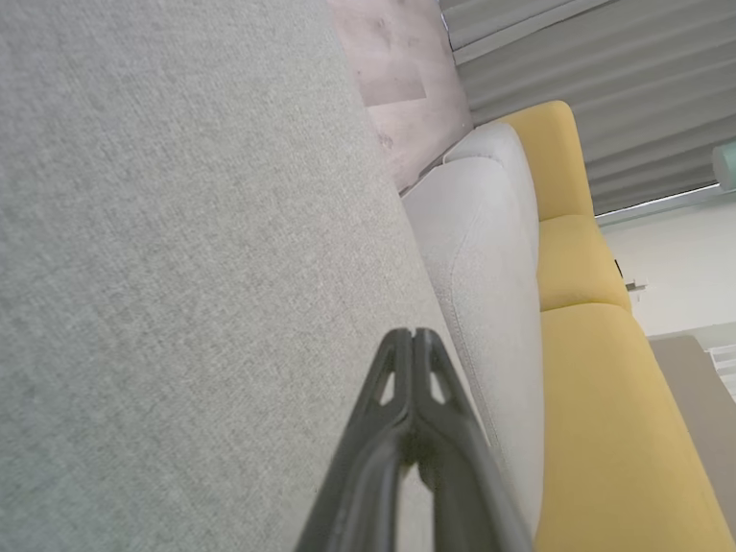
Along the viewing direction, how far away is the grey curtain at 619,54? Somewhere near 306 cm.
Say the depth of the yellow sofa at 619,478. It's 88 cm away.
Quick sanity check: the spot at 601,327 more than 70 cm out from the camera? yes
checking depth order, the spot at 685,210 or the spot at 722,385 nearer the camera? The spot at 722,385, it seems.
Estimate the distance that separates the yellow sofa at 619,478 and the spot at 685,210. Around 271 cm, point to point.
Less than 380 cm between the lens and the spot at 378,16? yes
